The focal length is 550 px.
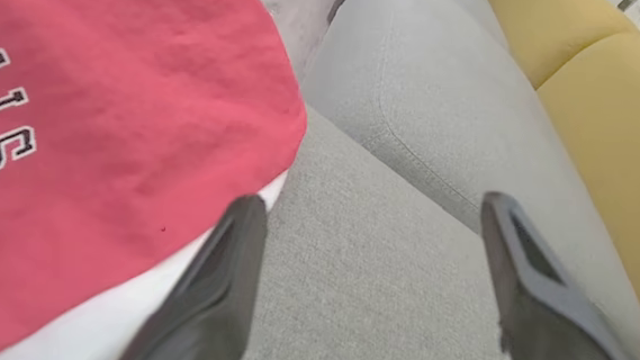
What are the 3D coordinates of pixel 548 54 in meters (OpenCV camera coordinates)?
(0.717, -0.395, 1.661)

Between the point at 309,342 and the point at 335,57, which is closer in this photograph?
the point at 309,342

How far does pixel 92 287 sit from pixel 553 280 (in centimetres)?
14.7

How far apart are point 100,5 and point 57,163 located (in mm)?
64

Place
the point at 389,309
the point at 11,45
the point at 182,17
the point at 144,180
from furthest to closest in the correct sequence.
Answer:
the point at 389,309, the point at 182,17, the point at 144,180, the point at 11,45

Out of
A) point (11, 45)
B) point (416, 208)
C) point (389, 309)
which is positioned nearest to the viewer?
point (11, 45)

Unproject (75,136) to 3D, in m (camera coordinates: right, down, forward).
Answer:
(-0.079, -0.014, 0.186)

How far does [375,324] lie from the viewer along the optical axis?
27.4 centimetres

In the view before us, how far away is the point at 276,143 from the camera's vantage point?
271 millimetres

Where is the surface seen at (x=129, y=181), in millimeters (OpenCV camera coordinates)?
(-65, 0, 197)

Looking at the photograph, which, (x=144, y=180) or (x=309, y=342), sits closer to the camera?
(x=144, y=180)

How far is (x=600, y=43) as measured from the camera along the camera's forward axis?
1.51 m

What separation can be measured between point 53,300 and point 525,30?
201.2 centimetres

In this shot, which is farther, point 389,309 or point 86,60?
point 389,309

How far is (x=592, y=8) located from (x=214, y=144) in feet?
5.87

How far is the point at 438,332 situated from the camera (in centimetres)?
30.3

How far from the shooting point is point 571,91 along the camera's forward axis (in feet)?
4.75

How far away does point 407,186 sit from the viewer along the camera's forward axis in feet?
1.45

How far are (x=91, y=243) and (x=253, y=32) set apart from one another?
136mm

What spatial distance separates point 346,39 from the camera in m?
0.96

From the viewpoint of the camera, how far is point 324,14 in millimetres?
1799

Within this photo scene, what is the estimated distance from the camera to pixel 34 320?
166 millimetres

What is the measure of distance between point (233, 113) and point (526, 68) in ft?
5.44
